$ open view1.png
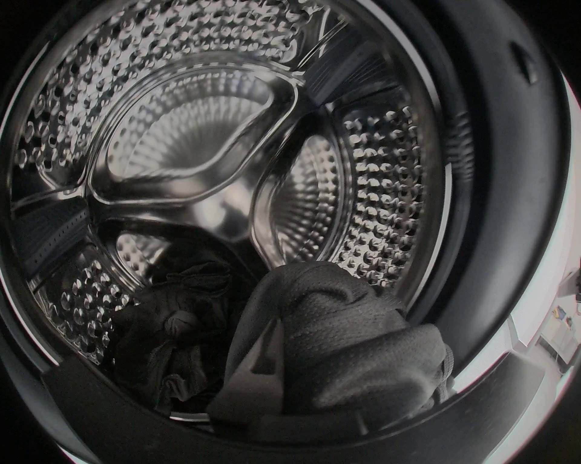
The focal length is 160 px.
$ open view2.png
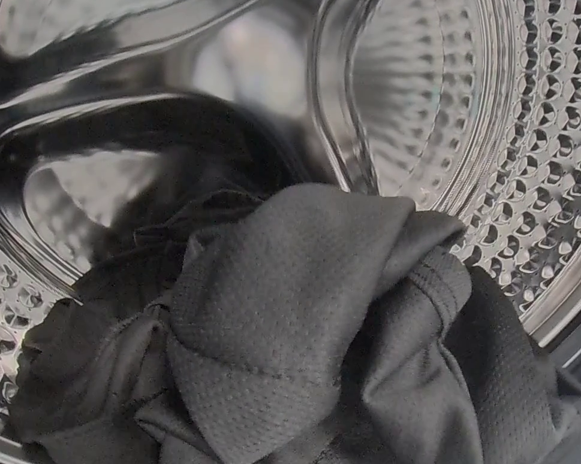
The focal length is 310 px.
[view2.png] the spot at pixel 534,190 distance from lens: 232 millimetres
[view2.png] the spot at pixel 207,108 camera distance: 234 millimetres
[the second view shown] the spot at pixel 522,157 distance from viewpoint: 250 millimetres
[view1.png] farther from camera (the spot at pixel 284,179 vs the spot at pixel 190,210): the spot at pixel 284,179
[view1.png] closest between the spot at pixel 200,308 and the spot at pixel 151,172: the spot at pixel 151,172
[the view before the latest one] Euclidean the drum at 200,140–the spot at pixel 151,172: 84 millimetres
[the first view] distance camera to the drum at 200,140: 180 millimetres
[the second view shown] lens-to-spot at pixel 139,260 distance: 261 millimetres
